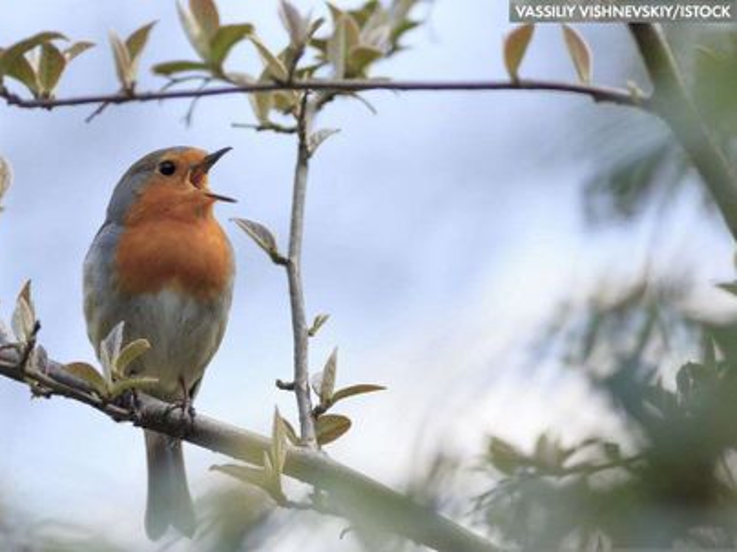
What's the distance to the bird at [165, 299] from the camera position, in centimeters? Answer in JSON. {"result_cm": 64.7}
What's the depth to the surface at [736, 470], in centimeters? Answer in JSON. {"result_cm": 19.1}
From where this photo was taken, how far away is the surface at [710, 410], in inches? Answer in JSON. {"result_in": 7.5}
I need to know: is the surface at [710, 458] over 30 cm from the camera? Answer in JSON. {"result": false}
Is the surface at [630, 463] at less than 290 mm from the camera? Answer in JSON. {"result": true}
